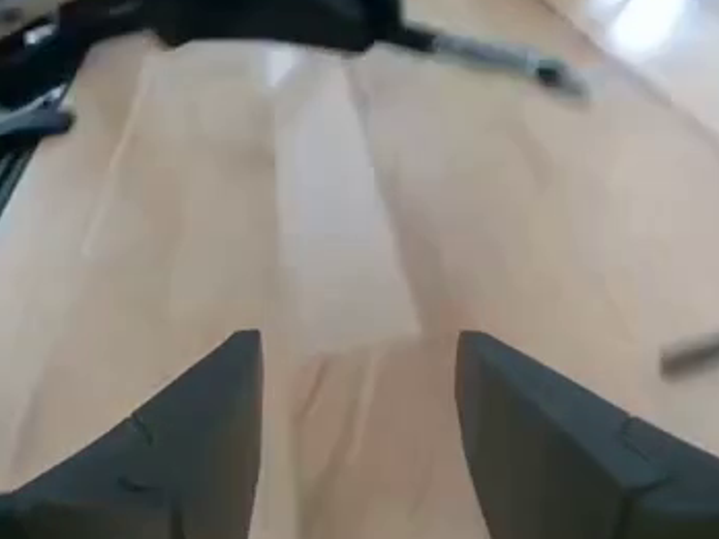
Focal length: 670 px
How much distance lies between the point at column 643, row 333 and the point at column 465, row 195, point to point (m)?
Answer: 0.10 meters
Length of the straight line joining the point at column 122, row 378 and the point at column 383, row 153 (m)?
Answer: 0.16 meters
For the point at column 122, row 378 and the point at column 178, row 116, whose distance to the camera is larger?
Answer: the point at column 178, row 116
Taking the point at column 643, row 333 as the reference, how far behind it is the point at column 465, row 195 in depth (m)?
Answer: 0.07 meters
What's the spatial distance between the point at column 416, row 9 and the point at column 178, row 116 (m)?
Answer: 0.18 meters
